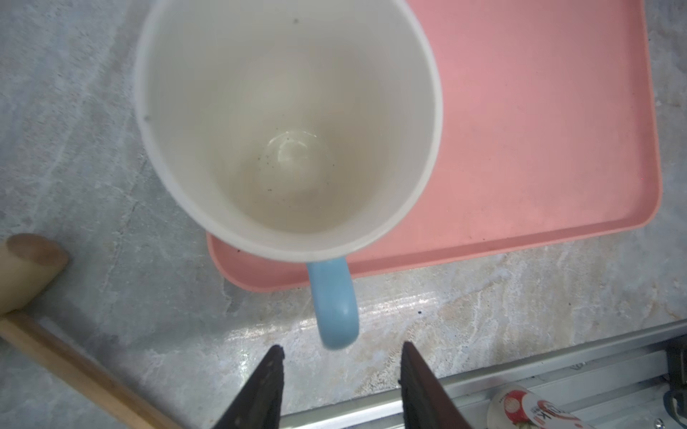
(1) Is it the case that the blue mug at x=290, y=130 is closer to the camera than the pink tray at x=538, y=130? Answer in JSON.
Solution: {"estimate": true}
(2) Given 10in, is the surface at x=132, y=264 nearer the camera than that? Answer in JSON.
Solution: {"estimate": true}
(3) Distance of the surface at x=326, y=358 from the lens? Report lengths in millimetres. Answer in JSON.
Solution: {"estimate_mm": 168}
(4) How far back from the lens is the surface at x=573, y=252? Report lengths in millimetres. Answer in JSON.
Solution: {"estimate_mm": 207}
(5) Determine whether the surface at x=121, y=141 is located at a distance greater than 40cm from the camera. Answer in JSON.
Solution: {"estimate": false}
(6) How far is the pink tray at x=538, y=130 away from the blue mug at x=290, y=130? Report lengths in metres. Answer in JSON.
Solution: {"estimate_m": 0.201}
